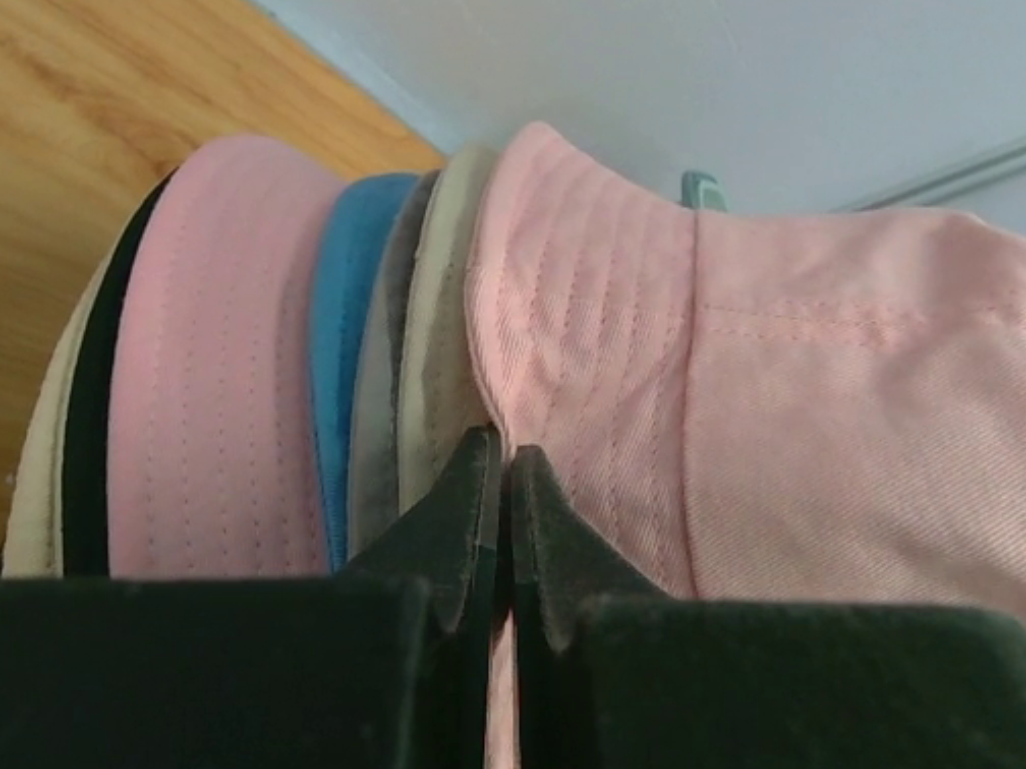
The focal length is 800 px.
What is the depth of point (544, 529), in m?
0.097
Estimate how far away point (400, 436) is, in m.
0.144
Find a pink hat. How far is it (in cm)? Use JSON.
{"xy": [214, 495], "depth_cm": 14.1}
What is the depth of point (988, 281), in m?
0.164
